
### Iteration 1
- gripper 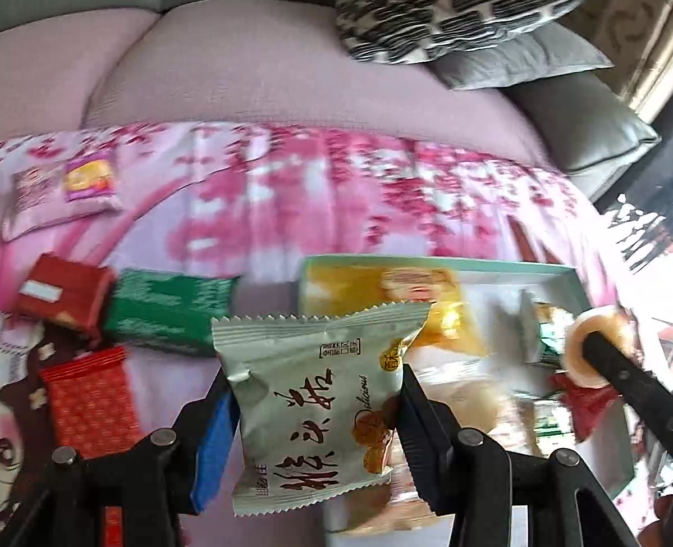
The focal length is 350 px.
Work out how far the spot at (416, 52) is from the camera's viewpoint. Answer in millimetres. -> 436 mm
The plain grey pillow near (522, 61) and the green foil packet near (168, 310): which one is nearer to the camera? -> the green foil packet
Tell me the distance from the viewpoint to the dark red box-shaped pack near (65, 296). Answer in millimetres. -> 158 mm

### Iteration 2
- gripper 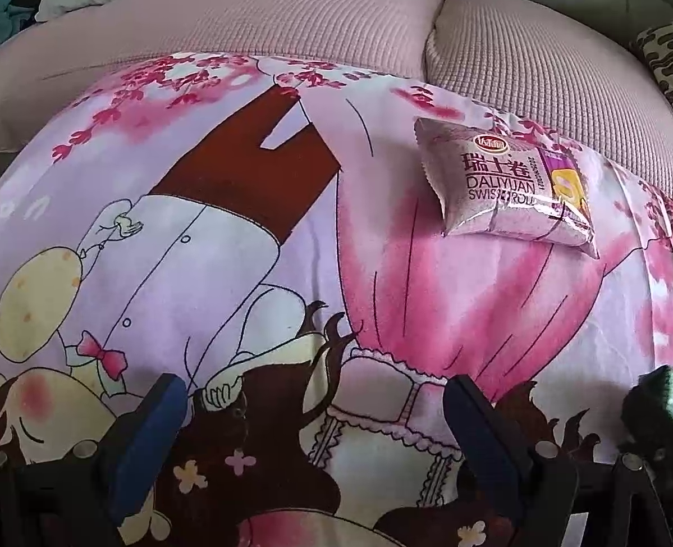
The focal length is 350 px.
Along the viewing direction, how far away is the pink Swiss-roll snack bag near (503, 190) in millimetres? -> 133 mm
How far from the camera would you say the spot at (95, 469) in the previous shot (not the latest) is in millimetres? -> 59 mm
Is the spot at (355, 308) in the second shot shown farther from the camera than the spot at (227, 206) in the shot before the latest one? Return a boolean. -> false
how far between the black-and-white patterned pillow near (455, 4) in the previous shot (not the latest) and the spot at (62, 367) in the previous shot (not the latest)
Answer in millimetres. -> 606 mm
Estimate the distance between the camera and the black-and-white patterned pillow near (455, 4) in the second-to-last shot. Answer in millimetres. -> 371 mm
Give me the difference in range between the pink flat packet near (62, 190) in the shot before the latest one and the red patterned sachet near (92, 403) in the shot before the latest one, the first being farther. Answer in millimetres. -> 40 mm
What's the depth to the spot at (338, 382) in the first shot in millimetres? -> 96 mm
